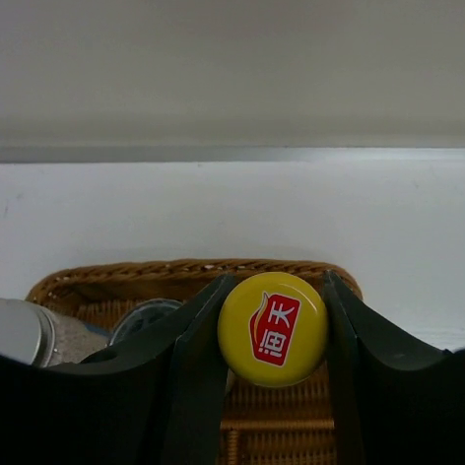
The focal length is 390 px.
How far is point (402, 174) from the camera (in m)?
0.443
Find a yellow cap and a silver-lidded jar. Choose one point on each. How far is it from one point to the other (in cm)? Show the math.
Yellow cap: at (273, 316), depth ≈ 11.0 cm
Silver-lidded jar: at (17, 329), depth ≈ 22.3 cm
Gap in the image plane ≈ 15.8 cm
Depth gap = 22.3 − 11.0 = 11.3 cm
Straight-line distance = √(gap in the image plane² + depth gap²) = √(15.8² + 11.3²) = 19.4 cm
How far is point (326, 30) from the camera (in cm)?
33.0
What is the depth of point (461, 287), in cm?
38.4
